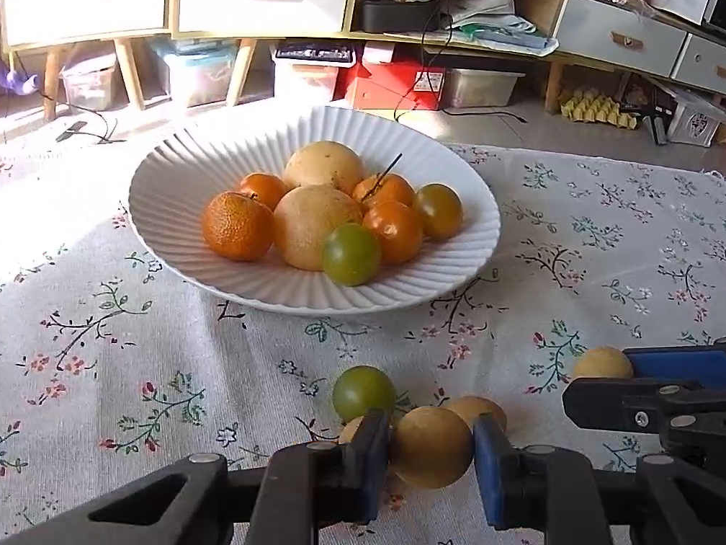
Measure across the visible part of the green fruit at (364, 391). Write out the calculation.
Real size ≈ 2.6 cm
Opposite edges: (331, 398), (394, 385)
Size in pixels = √((394 − 331)² + (398 − 385)²) = 64 px
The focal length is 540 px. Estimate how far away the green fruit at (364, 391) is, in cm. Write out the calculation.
Distance from the camera = focal length × real size ÷ size in pixels = 540 × 2.6 ÷ 64 = 21.9 cm
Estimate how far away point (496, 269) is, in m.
0.310
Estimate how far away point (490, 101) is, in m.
1.320
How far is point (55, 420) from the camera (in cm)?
17.7
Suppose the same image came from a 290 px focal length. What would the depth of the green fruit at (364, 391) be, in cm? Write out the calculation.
Distance from the camera = focal length × real size ÷ size in pixels = 290 × 2.6 ÷ 64 = 11.8 cm
